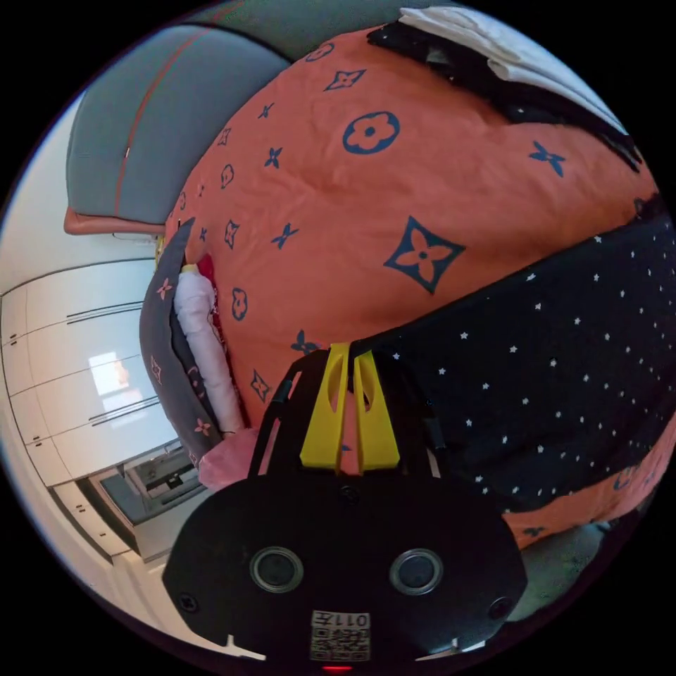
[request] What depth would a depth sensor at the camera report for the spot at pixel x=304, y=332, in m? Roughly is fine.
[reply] about 0.24 m
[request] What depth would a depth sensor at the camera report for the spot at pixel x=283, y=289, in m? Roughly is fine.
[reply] about 0.25 m
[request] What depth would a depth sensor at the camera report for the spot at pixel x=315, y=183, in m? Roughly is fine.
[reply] about 0.19 m
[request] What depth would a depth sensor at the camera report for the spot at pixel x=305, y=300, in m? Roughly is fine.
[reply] about 0.23 m
